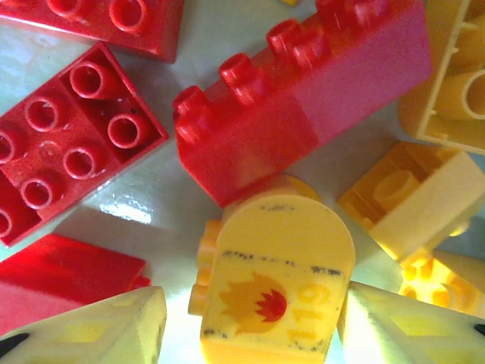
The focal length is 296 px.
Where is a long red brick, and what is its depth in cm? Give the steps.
Pixel: (303, 99)
Edge pixels: (269, 32), (336, 136)
Size in pixels = √((336 − 269)² + (136 − 32)²) = 124 px
Real size ≈ 3.1 cm
Depth = focal length × real size ÷ size in pixels = 296 × 3.1 ÷ 124 = 7.4 cm
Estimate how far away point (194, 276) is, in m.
0.116
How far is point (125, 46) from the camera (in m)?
0.081
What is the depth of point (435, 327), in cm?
6.7
